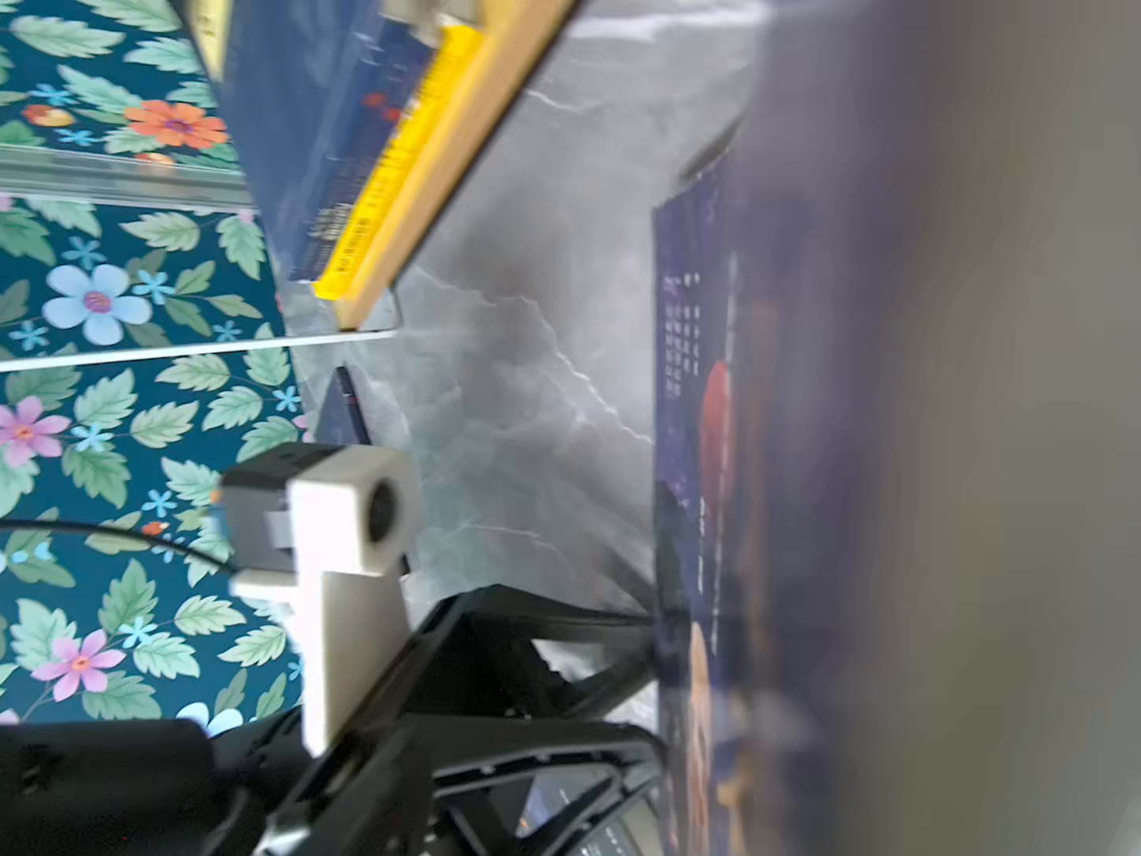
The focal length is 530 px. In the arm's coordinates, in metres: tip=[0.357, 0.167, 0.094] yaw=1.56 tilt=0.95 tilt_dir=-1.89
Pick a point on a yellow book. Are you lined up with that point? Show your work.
Yellow book: at (460, 37)
Where the gripper would land if it went straight down: (834, 618)
Gap right in the image ≈ -0.096 m
Gap up in the image ≈ 0.145 m
Image right, in the arm's axes = (cos(yaw), sin(yaw)) = (cos(1.56), sin(1.56)) = (0.011, 1.000)
Image up, in the arm's axes = (-sin(yaw), cos(yaw)) = (-1.000, 0.011)
Move = gap right × image right + gap up × image up = -0.096 × (0.011, 1.000) + 0.145 × (-1.000, 0.011) = (-0.146, -0.094) m
Goal = tip + move = (0.357, 0.167) + (-0.146, -0.094) = (0.211, 0.073) m
Length of the move = √((-0.146)² + (-0.094)²) = 0.174 m
Lined up (within 0.02 m)? 0.174 ≥ 0.02, so no
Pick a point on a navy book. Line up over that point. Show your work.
Navy book: at (319, 70)
Where the gripper would land if it went straight down: (834, 618)
Gap right in the image ≈ -0.150 m
Gap up in the image ≈ 0.148 m
Image right, in the arm's axes = (cos(yaw), sin(yaw)) = (cos(1.56), sin(1.56)) = (0.011, 1.000)
Image up, in the arm's axes = (-sin(yaw), cos(yaw)) = (-1.000, 0.011)
Move = gap right × image right + gap up × image up = -0.150 × (0.011, 1.000) + 0.148 × (-1.000, 0.011) = (-0.150, -0.148) m
Goal = tip + move = (0.357, 0.167) + (-0.150, -0.148) = (0.207, 0.019) m
Length of the move = √((-0.150)² + (-0.148)²) = 0.211 m
Already lined up (within 0.02 m)? 0.211 ≥ 0.02, so no
